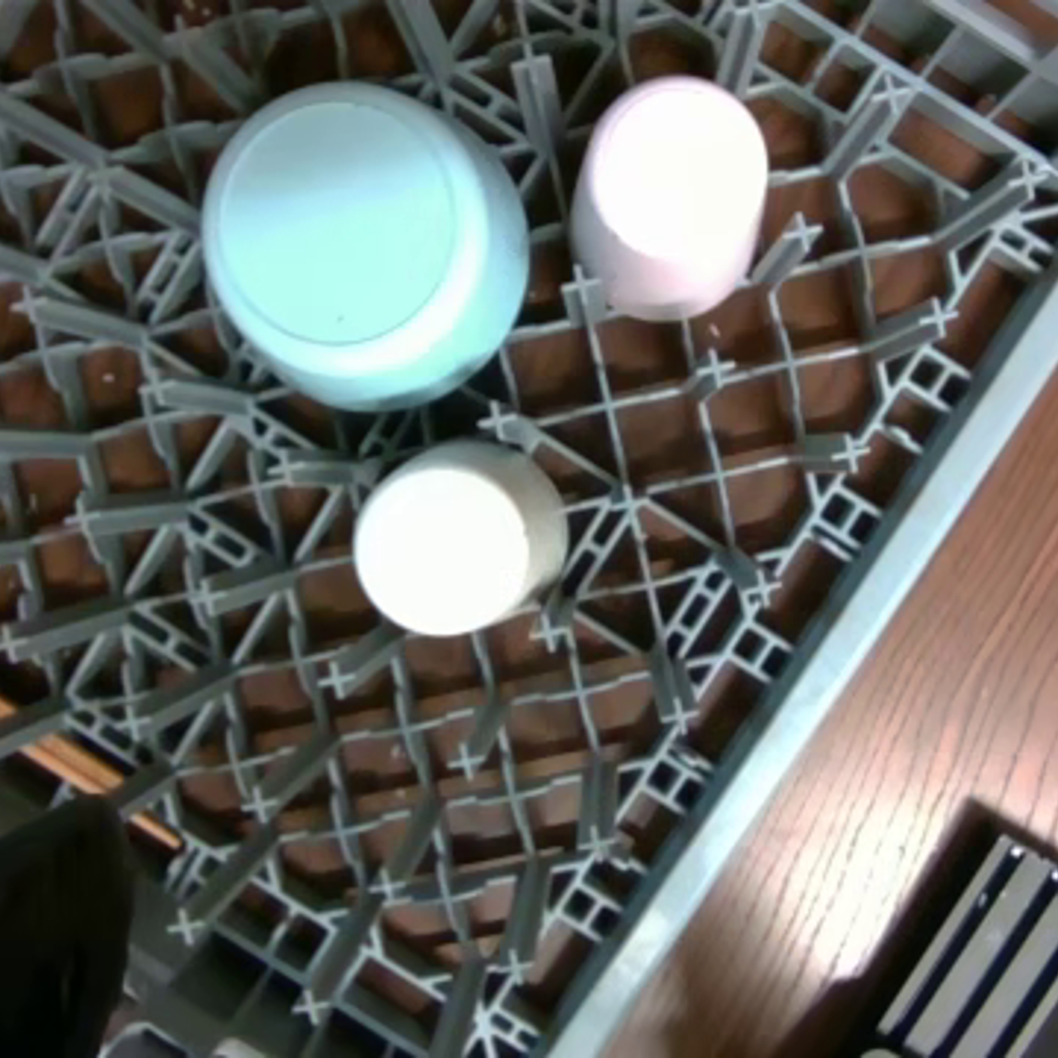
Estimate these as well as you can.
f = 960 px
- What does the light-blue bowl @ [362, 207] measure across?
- 4 inches
